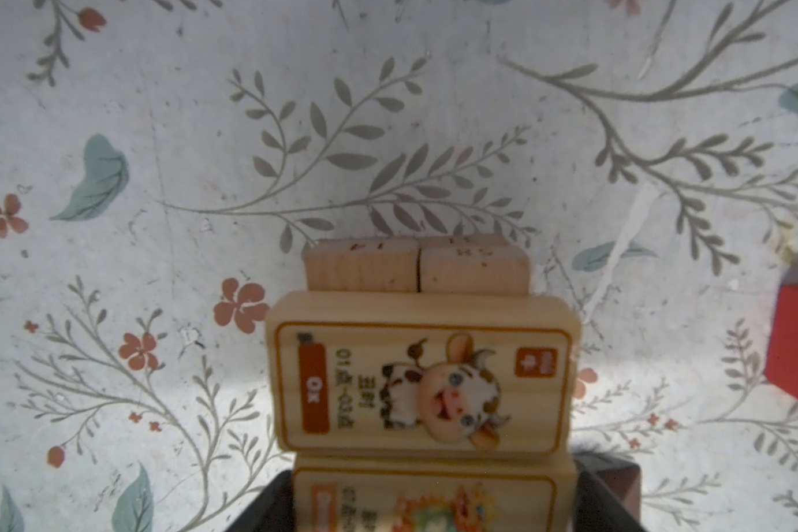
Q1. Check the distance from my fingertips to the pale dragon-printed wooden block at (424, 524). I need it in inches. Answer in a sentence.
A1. The pale dragon-printed wooden block at (424, 524) sits 0.5 inches from the gripper's fingertips.

